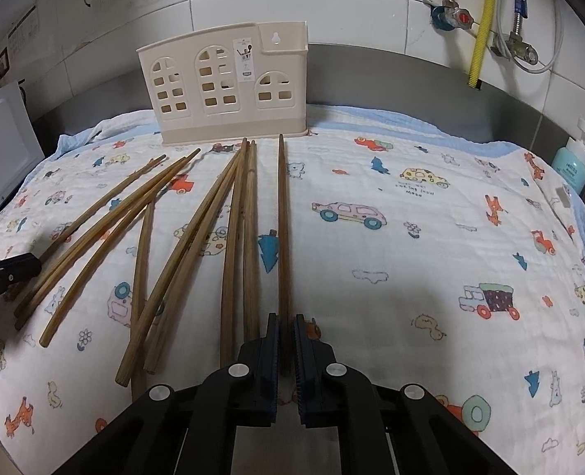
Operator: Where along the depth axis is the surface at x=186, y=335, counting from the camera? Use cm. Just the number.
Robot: 12.0
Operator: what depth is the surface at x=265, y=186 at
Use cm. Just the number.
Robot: 21.0
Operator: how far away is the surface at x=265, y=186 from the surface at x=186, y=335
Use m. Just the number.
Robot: 0.135
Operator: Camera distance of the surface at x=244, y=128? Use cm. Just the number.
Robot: 27.7
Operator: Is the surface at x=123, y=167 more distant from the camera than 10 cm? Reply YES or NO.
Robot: YES
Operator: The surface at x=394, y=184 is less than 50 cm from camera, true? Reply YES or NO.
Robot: YES
